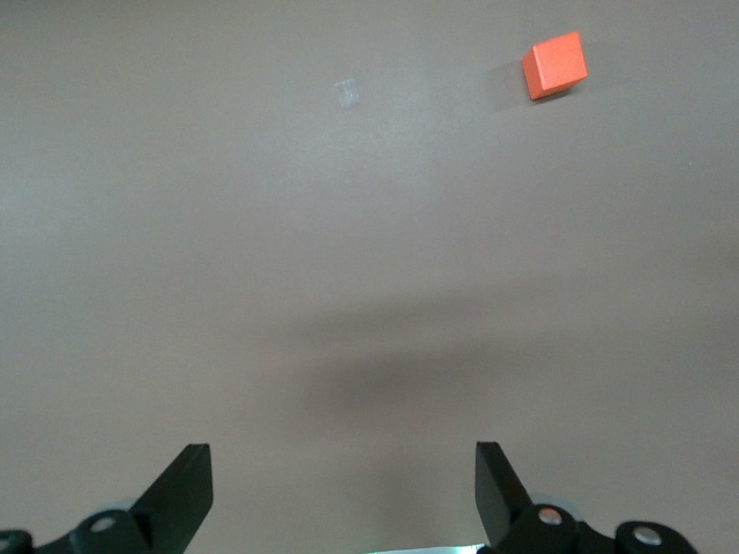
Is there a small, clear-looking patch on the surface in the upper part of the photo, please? Yes, there is a small, clear-looking patch on the surface.
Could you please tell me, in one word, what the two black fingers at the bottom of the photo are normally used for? Gripping
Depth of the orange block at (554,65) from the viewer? 48.5cm.
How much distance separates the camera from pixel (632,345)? 57.4cm.
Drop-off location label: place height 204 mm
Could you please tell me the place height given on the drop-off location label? 204 mm
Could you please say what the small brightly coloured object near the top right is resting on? A plain grey surface
